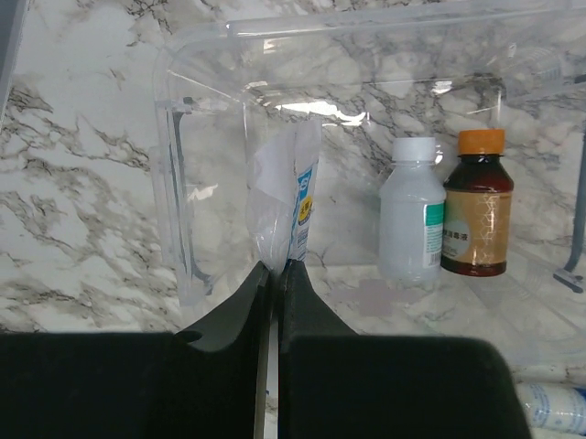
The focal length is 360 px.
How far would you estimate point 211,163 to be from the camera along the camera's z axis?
0.959ft

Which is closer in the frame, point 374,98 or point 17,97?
point 374,98

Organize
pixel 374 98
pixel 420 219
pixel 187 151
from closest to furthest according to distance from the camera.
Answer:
pixel 420 219
pixel 374 98
pixel 187 151

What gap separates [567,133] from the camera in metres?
0.259

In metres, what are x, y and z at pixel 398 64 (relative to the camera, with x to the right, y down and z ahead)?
(0.075, -0.117, 0.262)

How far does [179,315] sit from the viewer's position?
326 mm

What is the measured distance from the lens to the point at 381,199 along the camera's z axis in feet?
0.839

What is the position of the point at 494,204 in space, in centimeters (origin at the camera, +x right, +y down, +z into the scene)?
(12.9, -1.3, 23.1)

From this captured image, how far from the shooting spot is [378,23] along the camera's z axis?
0.507 feet

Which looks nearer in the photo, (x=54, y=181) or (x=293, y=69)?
(x=293, y=69)

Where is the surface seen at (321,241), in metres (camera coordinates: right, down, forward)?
(0.021, 0.014, 0.296)

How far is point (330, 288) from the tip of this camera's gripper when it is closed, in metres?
0.163

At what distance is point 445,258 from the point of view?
0.840 ft

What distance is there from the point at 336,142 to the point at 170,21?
15.7 centimetres

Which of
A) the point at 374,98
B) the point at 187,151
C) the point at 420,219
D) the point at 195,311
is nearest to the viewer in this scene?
the point at 420,219

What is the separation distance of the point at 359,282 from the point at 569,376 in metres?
0.194

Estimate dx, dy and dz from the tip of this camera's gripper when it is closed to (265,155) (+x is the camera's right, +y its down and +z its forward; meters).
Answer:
(-0.004, -0.043, -0.021)

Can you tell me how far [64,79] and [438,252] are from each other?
0.322 meters

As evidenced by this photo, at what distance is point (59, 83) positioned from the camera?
29.2cm

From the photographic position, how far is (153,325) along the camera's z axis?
0.332 metres

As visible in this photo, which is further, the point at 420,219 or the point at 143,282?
the point at 143,282

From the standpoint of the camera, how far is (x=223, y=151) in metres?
0.289

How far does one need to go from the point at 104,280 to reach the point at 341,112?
0.257 metres

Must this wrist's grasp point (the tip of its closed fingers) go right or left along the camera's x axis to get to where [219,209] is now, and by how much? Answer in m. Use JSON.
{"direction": "left", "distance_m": 0.057}

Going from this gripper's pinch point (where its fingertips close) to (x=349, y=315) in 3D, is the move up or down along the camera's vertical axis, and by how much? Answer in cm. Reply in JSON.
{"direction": "down", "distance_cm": 6.0}

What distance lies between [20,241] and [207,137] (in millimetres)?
206

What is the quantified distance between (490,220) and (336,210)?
0.110 metres
